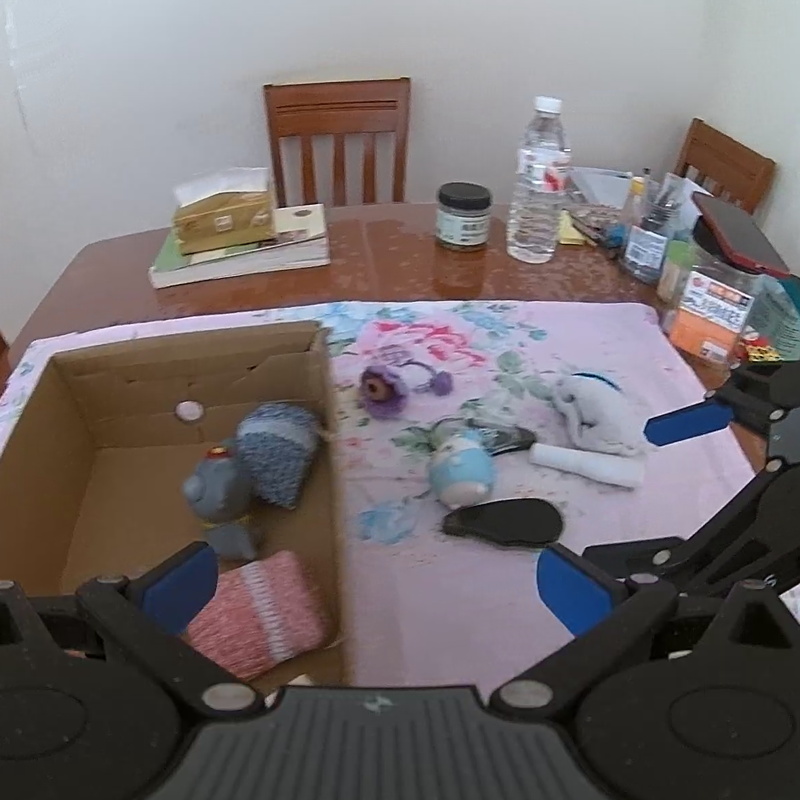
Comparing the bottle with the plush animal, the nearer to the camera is the plush animal.
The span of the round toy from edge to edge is 46 mm.
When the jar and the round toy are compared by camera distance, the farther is the jar.
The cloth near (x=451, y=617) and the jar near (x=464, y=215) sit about 494 mm from each other.
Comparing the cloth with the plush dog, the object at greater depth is the plush dog.
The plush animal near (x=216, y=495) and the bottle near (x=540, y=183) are 510 mm apart.
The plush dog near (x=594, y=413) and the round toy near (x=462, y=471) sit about 126 mm from each other.
